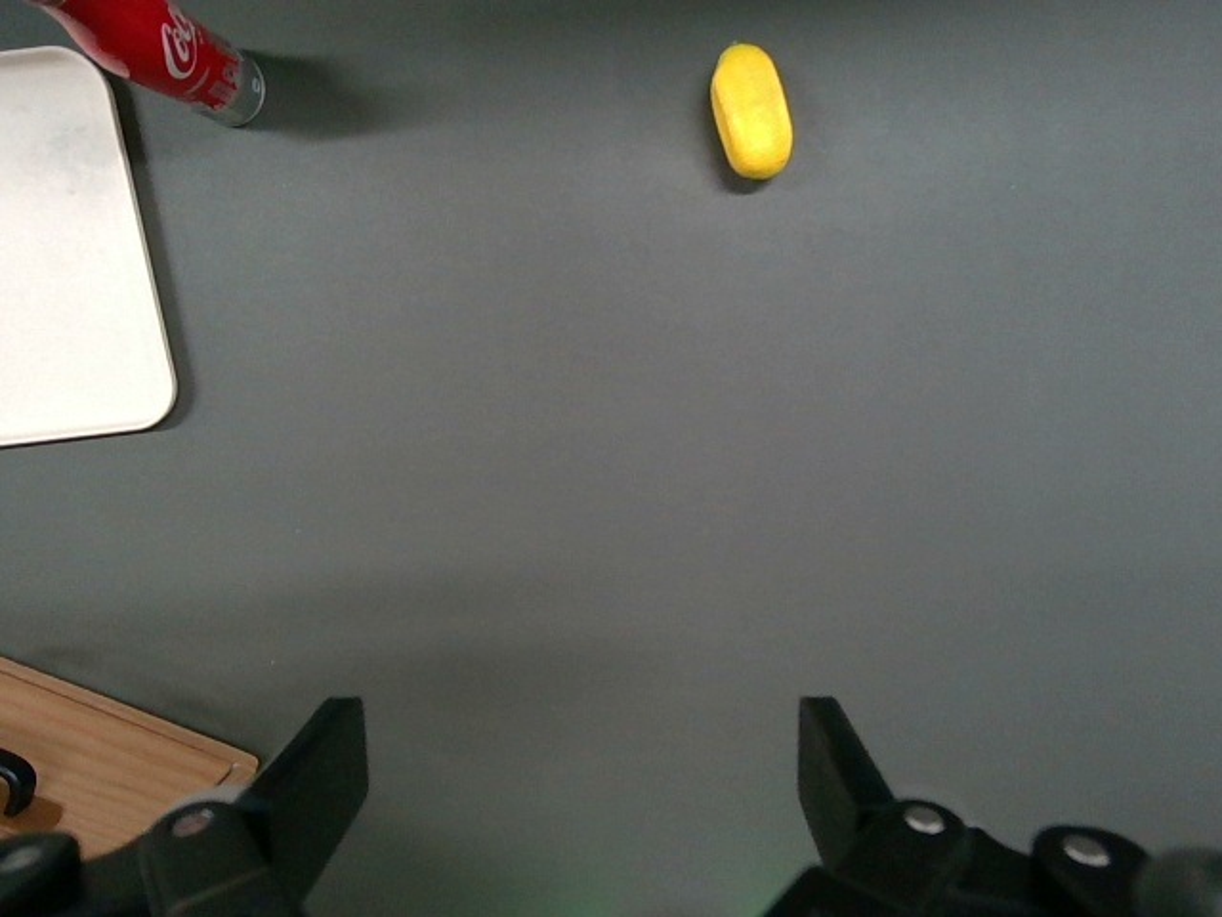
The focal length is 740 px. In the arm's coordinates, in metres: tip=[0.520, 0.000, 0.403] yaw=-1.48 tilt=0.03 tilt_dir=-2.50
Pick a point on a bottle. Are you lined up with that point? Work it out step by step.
Bottle: at (142, 39)
Where the gripper would land: (599, 444)
Gap right in the image ≈ -0.242 m
Gap up in the image ≈ 0.245 m
Image right, in the arm's axes = (cos(yaw), sin(yaw)) = (cos(-1.48), sin(-1.48)) = (0.091, -0.996)
Image up, in the arm's axes = (-sin(yaw), cos(yaw)) = (0.996, 0.091)
Move = gap right × image right + gap up × image up = -0.242 × (0.091, -0.996) + 0.245 × (0.996, 0.091) = (0.222, 0.263) m
Goal = tip + move = (0.520, 0.000) + (0.222, 0.263) = (0.742, 0.263) m
Distance to move = √(0.222² + 0.263²) = 0.344 m
Lined up (within 0.02 m)? 0.344 ≥ 0.02, so no
